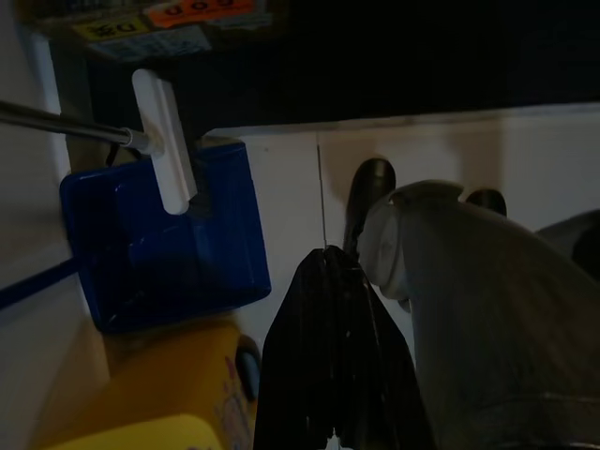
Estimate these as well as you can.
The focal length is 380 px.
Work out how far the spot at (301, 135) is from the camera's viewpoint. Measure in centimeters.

63.4 cm

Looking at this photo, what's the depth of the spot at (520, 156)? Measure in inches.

24.9 in

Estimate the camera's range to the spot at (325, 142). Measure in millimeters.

635 mm

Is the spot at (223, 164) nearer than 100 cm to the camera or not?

yes

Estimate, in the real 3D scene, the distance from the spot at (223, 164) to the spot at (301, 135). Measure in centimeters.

13.7 cm

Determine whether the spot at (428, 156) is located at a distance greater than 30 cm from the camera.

yes

